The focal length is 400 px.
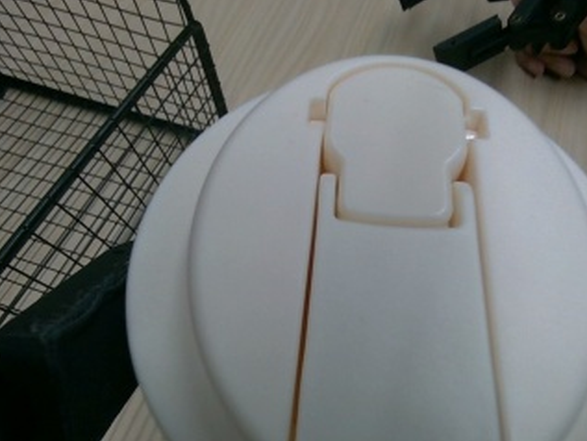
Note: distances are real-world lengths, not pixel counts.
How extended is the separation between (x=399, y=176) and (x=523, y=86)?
0.302m

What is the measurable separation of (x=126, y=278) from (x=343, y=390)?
1.68 inches

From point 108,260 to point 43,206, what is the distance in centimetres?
9.3

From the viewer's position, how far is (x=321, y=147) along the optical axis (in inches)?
2.73

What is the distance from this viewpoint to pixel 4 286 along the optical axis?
25.2cm

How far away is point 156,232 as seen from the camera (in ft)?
0.241

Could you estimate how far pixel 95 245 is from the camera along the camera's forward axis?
0.260 metres

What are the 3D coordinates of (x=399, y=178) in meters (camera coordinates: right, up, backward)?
(0.017, 0.007, -0.063)

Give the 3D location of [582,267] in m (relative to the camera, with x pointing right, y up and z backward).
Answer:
(0.042, -0.007, -0.054)

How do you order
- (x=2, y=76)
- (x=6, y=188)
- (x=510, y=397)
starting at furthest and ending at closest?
(x=2, y=76) > (x=6, y=188) > (x=510, y=397)

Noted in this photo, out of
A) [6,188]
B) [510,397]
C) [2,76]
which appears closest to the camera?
[510,397]

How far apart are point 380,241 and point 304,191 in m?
0.015

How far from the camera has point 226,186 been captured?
67 millimetres

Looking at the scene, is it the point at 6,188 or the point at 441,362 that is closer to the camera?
the point at 441,362

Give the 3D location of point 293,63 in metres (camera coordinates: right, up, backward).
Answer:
(0.001, 0.128, -0.329)

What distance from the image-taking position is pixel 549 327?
5.1cm

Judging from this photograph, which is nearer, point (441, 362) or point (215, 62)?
point (441, 362)

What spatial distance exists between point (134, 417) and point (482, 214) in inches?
8.46

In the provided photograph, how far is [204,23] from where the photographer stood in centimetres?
36.0

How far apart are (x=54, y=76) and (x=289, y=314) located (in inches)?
14.29

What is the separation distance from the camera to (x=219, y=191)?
0.067 metres

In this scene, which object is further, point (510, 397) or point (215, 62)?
point (215, 62)

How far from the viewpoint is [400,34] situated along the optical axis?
33.7 centimetres
